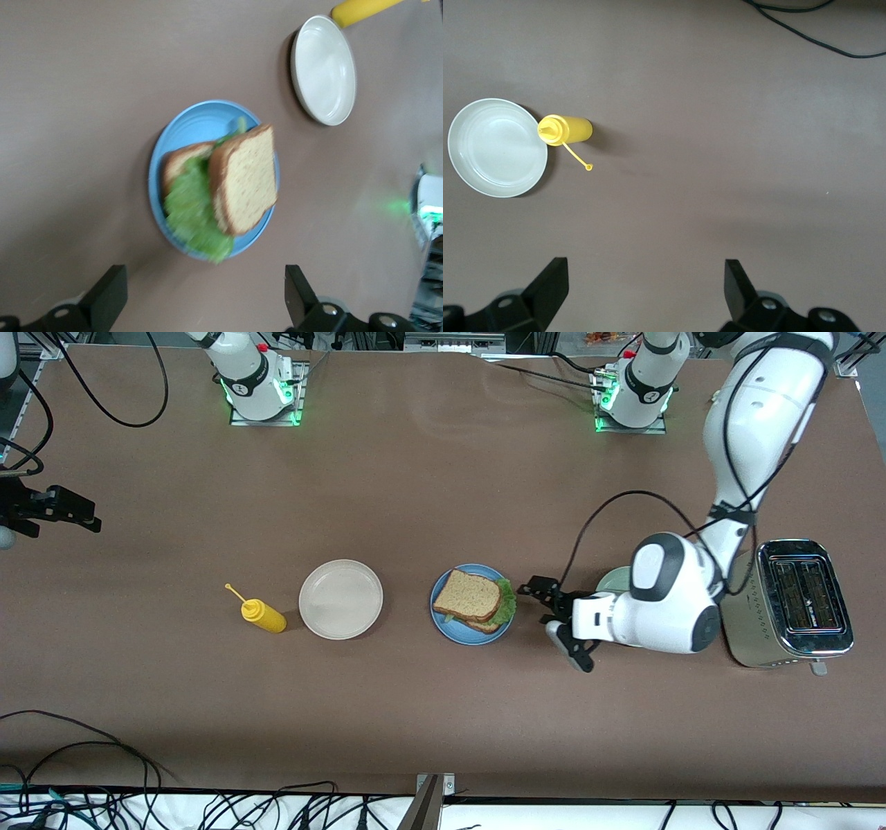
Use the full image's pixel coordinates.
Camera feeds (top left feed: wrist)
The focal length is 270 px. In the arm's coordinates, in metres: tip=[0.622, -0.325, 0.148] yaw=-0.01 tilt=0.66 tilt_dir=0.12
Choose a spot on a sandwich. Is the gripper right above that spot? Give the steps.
Sandwich: at (242, 180)
Where the gripper would land: (124, 226)
Error right in the image ≈ 0.109 m
Error up in the image ≈ 0.048 m
Image right, in the arm's axes = (cos(yaw), sin(yaw)) = (cos(-0.01), sin(-0.01)) = (1.000, -0.010)
Image up, in the arm's axes = (-sin(yaw), cos(yaw)) = (0.010, 1.000)
Move = error right * image right + error up * image up = 0.109 * (1.000, -0.010) + 0.048 * (0.010, 1.000) = (0.109, 0.047) m
Goal = tip + move = (0.622, -0.325) + (0.109, 0.047) = (0.731, -0.278) m
Length of the move = sqrt(0.109^2 + 0.047^2) = 0.119 m
Lined up (within 0.02 m)? 0.119 >= 0.02, so no
